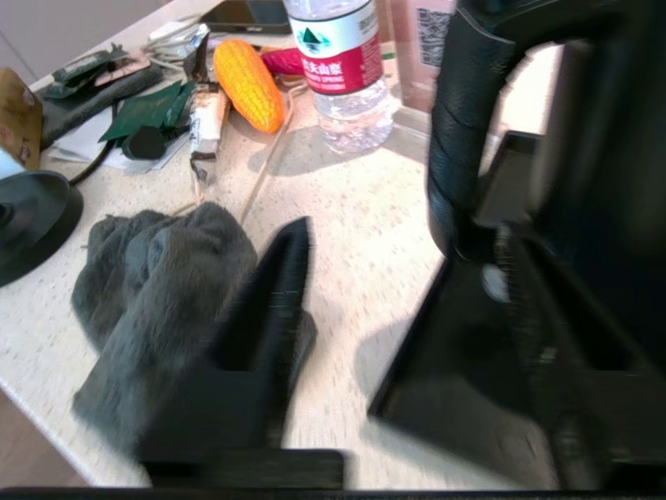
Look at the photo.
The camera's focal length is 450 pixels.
Please tell me whether the grey cloth at [152, 291] or the corn cob at [248, 84] is farther from the camera. Reply in plain English. Of the two, the grey cloth at [152, 291] and the corn cob at [248, 84], the farther is the corn cob.
Please report the distance between the lens and the surface at [484, 117]. Report lengths in inches. Reply in plain English. The estimated depth of the surface at [484, 117] from the camera is 5.9 in.
Determine whether the surface at [655, 83] or the surface at [44, 210] is closer to the camera. Reply in plain English. Comparing the surface at [655, 83] and the surface at [44, 210], the smaller distance from the camera belongs to the surface at [655, 83].
In this picture, how far from the camera is the surface at [472, 446] in inches? Reply in plain English. The camera sees the surface at [472, 446] at a depth of 8.6 in.
Would you say the surface at [576, 210] or the surface at [335, 431] is farther from the camera? Reply in plain English. Of the pair the surface at [576, 210] and the surface at [335, 431], the one farther out is the surface at [335, 431].
